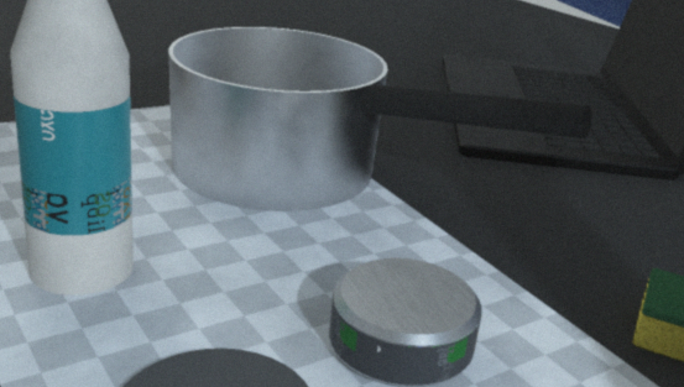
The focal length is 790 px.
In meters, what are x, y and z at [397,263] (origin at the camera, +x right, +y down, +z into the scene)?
(0.034, 0.042, 0.472)

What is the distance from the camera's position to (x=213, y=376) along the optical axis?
41.6 centimetres

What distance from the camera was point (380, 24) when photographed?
1.15 m

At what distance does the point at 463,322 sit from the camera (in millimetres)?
424

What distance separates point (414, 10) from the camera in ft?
4.12

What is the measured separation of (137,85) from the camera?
81.2cm

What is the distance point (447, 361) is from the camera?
0.42 m

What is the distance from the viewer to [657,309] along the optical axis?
463 millimetres

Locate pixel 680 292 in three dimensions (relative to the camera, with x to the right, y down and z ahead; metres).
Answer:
(0.214, 0.063, 0.483)

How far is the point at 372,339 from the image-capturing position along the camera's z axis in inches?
16.27

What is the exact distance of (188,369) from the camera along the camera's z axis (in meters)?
0.42

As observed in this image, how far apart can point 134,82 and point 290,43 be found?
0.668 ft

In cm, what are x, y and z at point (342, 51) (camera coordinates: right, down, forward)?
(0.0, -12.5, 69.0)

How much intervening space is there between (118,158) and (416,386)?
0.688 ft

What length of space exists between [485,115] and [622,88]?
1.477ft
